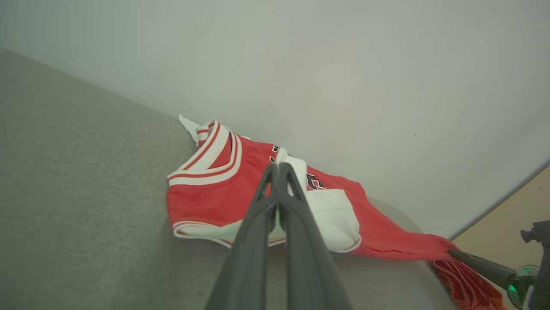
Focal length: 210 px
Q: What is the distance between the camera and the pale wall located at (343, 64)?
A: about 495 millimetres
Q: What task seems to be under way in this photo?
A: handling a garment
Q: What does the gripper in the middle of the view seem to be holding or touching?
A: red and white fabric
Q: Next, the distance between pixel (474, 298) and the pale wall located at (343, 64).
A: about 523 millimetres
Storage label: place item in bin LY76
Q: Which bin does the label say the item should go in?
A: LY76
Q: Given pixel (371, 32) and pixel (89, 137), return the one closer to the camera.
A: pixel (89, 137)
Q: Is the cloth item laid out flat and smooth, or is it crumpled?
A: crumpled
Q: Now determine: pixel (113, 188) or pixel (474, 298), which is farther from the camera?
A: pixel (474, 298)
